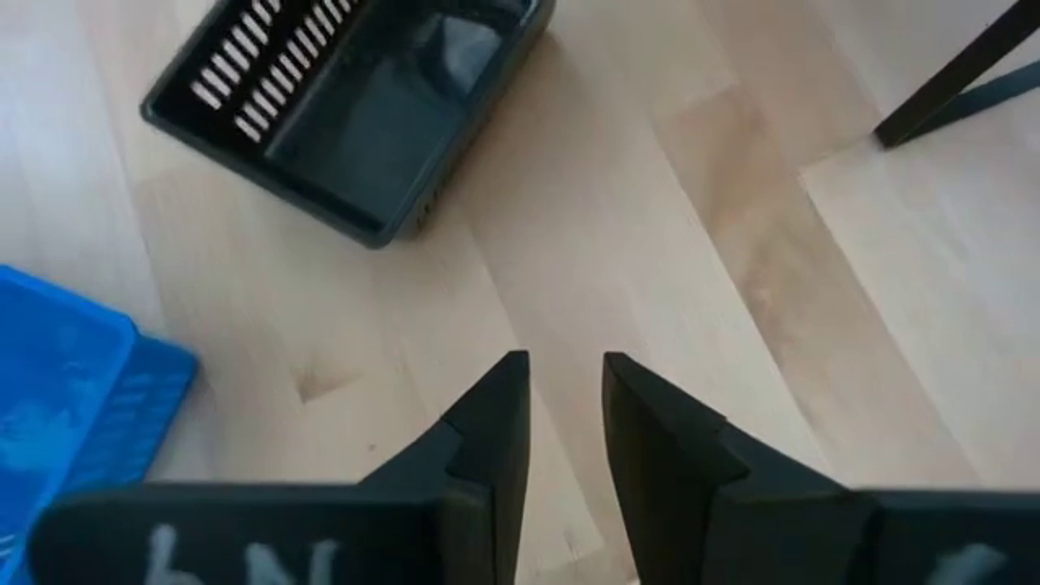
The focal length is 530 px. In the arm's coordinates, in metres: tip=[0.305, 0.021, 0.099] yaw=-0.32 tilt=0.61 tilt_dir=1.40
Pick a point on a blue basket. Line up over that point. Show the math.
Blue basket: pixel (88, 363)
Spot straight below the gripper: (572, 403)
Offset right in the image ≈ -0.215 m
Offset up in the image ≈ 0.017 m
Image right, in the arm's axes = (cos(yaw), sin(yaw)) = (cos(-0.32), sin(-0.32)) = (0.949, -0.315)
Image up, in the arm's axes = (-sin(yaw), cos(yaw)) = (0.315, 0.949)
Move = offset right × image right + offset up × image up = -0.215 × (0.949, -0.315) + 0.017 × (0.315, 0.949) = (-0.199, 0.084) m
Target = tip + move = (0.305, 0.021) + (-0.199, 0.084) = (0.106, 0.105) m
Distance to move = √((-0.199)² + 0.084²) = 0.216 m
Lined up before moving (within 0.02 m)? 0.216 ≥ 0.02, so no
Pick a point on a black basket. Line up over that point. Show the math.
Black basket: pixel (330, 95)
Spot straight below the gripper: (572, 403)
Offset right in the image ≈ -0.115 m
Offset up in the image ≈ 0.149 m
Image right, in the arm's axes = (cos(yaw), sin(yaw)) = (cos(-0.32), sin(-0.32)) = (0.949, -0.315)
Image up, in the arm's axes = (-sin(yaw), cos(yaw)) = (0.315, 0.949)
Move = offset right × image right + offset up × image up = -0.115 × (0.949, -0.315) + 0.149 × (0.315, 0.949) = (-0.062, 0.178) m
Target = tip + move = (0.305, 0.021) + (-0.062, 0.178) = (0.243, 0.199) m
Distance to move = √((-0.062)² + 0.178²) = 0.188 m
Lined up before moving (within 0.02 m)? 0.188 ≥ 0.02, so no
